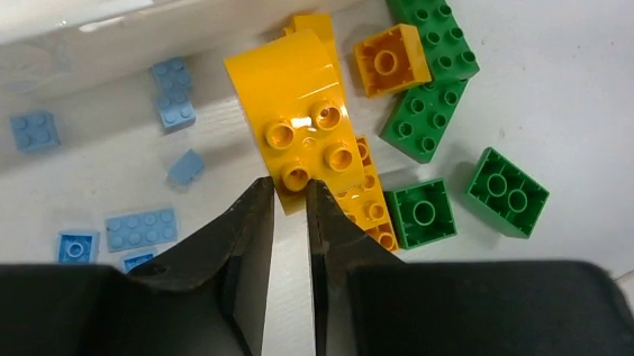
Q: What would you say the width of the green studded brick @ (419, 208) is? Answer in inches. Number only.
A: 1.3
Q: Let me check the distance from the green studded brick @ (419, 208) to the long green brick @ (419, 6). Answer in inches. Number only.
A: 4.6
